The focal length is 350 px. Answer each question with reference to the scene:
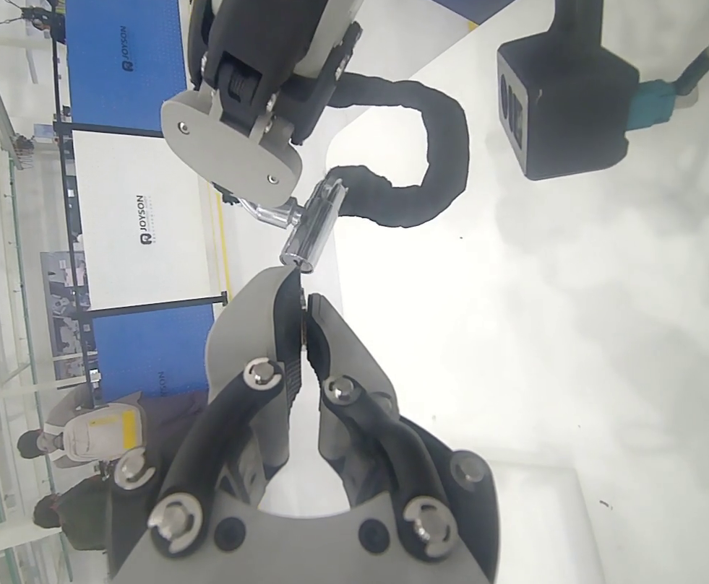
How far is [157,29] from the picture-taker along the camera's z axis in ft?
9.27

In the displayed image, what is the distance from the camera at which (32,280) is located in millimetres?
3479

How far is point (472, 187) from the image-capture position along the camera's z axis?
0.44m

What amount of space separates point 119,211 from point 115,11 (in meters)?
1.77

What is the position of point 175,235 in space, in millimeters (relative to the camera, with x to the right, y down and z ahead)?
(-1581, -505, 2877)

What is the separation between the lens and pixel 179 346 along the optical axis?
2.74m

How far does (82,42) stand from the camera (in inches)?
96.18

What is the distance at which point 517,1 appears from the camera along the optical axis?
378 millimetres

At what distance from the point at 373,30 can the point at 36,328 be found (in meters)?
4.59

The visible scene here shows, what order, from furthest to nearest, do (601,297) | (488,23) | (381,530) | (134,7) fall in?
1. (134,7)
2. (488,23)
3. (601,297)
4. (381,530)

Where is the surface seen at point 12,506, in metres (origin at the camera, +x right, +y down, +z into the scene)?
(-4.256, 2.717, 3.475)

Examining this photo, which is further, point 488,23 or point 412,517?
point 488,23

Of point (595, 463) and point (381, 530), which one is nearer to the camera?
point (381, 530)

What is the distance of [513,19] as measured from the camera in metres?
0.38

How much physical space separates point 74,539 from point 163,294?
1.81 meters

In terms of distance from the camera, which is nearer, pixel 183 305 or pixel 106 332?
pixel 106 332

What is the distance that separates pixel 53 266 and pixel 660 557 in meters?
5.07

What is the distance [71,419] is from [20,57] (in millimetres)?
5104

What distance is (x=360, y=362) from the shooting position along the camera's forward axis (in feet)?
0.34

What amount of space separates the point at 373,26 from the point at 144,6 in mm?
2776

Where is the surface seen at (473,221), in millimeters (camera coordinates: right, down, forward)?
(143, -86, 445)

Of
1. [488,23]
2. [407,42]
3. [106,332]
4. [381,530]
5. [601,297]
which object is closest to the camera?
[381,530]

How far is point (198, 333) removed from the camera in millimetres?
2870
